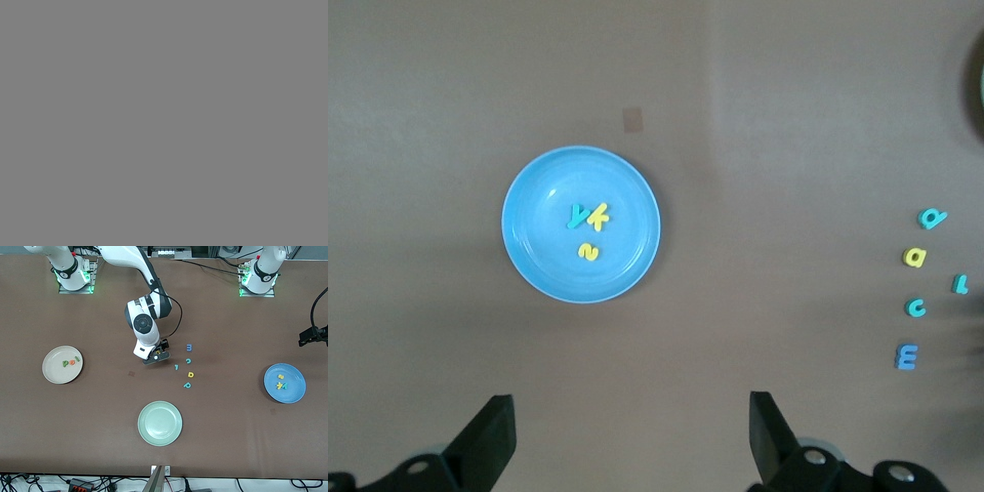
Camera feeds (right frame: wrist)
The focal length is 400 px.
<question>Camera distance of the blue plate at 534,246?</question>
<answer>51.4 centimeters.</answer>
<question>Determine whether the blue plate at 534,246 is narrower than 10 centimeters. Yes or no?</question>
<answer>No.</answer>
